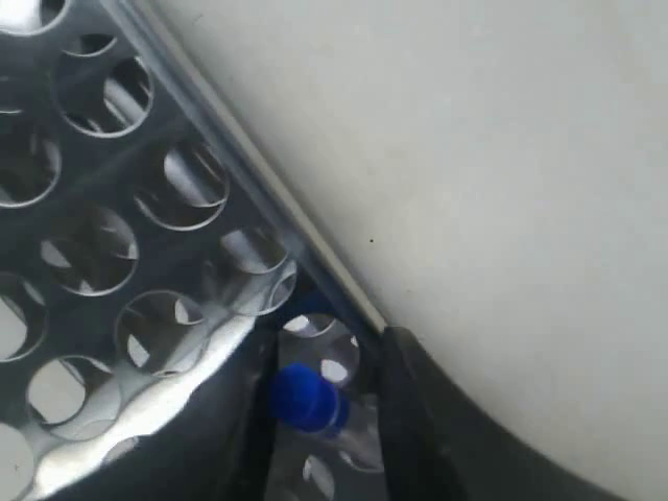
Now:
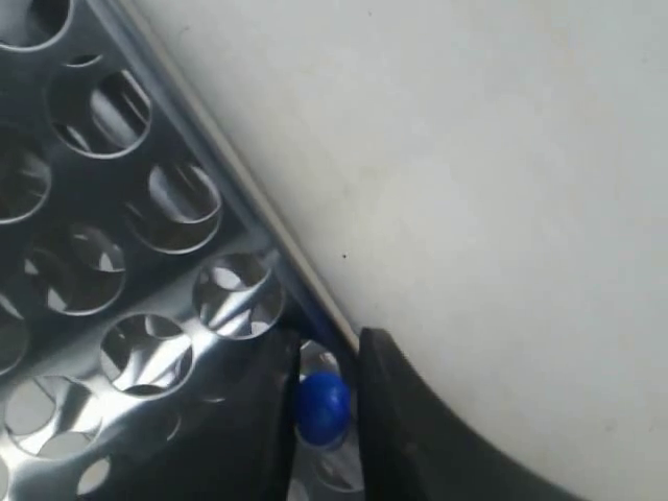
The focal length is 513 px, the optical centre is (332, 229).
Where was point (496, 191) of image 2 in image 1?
[511, 150]
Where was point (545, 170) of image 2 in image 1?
[565, 124]
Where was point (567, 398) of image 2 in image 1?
[605, 369]
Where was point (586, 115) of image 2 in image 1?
[608, 60]
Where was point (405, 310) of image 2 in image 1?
[420, 282]
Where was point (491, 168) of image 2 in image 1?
[504, 126]
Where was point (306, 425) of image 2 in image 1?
moved
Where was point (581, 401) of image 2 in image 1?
[622, 372]
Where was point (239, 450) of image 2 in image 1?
on the gripper
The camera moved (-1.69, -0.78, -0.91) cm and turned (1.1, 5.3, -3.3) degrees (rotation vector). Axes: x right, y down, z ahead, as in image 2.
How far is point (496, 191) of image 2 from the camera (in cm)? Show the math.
In image 1: (511, 150)
Lens distortion: small
Without the rotation = (511, 150) rotated by (-1.1, -5.3, 3.3) degrees = (463, 171)
Disparity in x = 463 - 496 = -33 px
Pixels from centre = 463 - 332 = 131 px
Depth = (focal length × move right - pixels from centre × move ahead) / disparity = (513 × (-1.69) - 131 × (-0.91)) / (-33) = (-866.97 - (-119.21)) / (-33) = -747.76 / (-33) = 22.7 cm
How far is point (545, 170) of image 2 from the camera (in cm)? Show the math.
In image 1: (565, 124)
Lens distortion: small
Without the rotation = (565, 124) rotated by (-1.1, -5.3, 3.3) degrees = (514, 150)
Disparity in x = 514 - 545 = -31 px
Pixels from centre = 514 - 332 = 182 px
Depth = (focal length × move right - pixels from centre × move ahead) / disparity = (513 × (-1.69) - 182 × (-0.91)) / (-31) = (-866.97 - (-165.62)) / (-31) = -701.35 / (-31) = 22.6 cm
